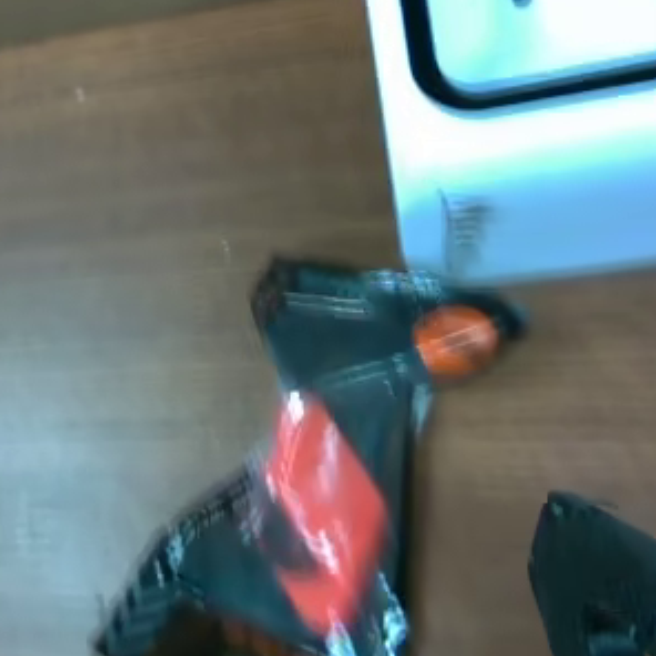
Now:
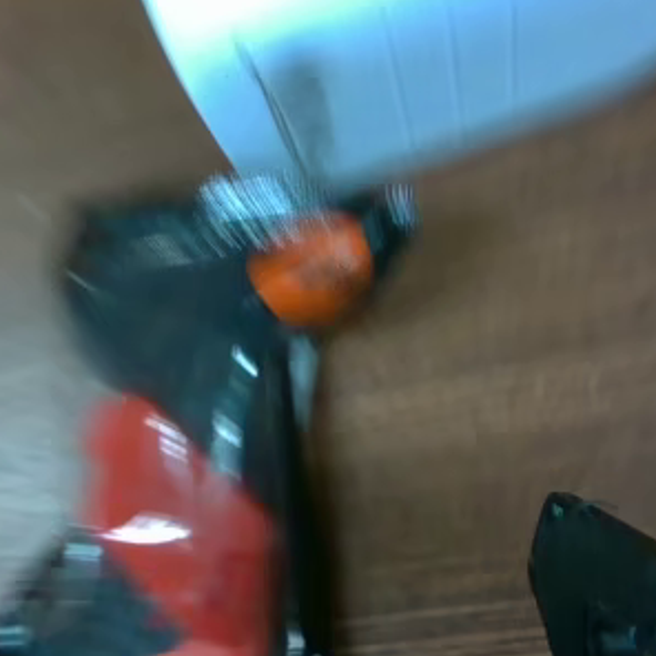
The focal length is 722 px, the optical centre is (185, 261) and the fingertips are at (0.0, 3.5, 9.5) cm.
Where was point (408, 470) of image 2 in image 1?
[481, 489]
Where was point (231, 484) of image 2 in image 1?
[366, 469]
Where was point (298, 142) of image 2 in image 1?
[451, 254]
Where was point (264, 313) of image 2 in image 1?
[416, 364]
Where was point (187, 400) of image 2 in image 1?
[347, 408]
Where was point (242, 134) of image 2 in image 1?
[422, 241]
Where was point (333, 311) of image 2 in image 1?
[463, 373]
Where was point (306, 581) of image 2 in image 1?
[399, 556]
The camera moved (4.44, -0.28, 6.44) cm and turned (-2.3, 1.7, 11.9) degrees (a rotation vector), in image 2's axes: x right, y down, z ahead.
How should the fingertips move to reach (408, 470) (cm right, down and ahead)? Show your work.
Match in image 1: (481, 489)
Lens distortion: small
With the camera's turn undone = (481, 489) rotated by (2.3, -1.7, -11.9) degrees = (490, 393)
Disparity in x = 490 - 408 = 82 px
Pixels from centre = 490 - 185 = 305 px
Depth = (focal length * move right - pixels from centre * move ahead) / disparity = (722 * 4.44 - 305 * 6.44) / 82 = (3205.68 - 1964.2) / 82 = 1241.48 / 82 = 15.1 cm
Right of the camera = (x - centre x) * depth / focal length = (408 - 185) * 15.1 / 722 = 4.7 cm
Down from the camera = (y - centre y) * depth / focal length = (470 - 261) * 15.1 / 722 = 4.4 cm
Offset = (right, down, depth) - fingertips = (4.7, 4.4, 15.1) - (0.0, 3.5, 9.5) = (4.7, 0.9, 5.6) cm
Would the fingertips close on that exact spot? no
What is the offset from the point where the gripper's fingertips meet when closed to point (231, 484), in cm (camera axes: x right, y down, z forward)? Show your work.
Match in image 1: (366, 469)
Lens distortion: small
With the camera's turn undone = (366, 469) rotated by (2.3, -1.7, -11.9) degrees = (377, 398)
Disparity in x = 377 - 231 = 146 px
Pixels from centre = 377 - 185 = 192 px
Depth = (focal length * move right - pixels from centre * move ahead) / disparity = (722 * 4.44 - 192 * 6.44) / 146 = (3205.68 - 1236.48) / 146 = 1969.2 / 146 = 13.5 cm
Right of the camera = (x - centre x) * depth / focal length = (231 - 185) * 13.5 / 722 = 0.9 cm
Down from the camera = (y - centre y) * depth / focal length = (484 - 261) * 13.5 / 722 = 4.2 cm
Offset = (right, down, depth) - fingertips = (0.9, 4.2, 13.5) - (0.0, 3.5, 9.5) = (0.9, 0.7, 4.0) cm
Would the fingertips close on that exact spot? no
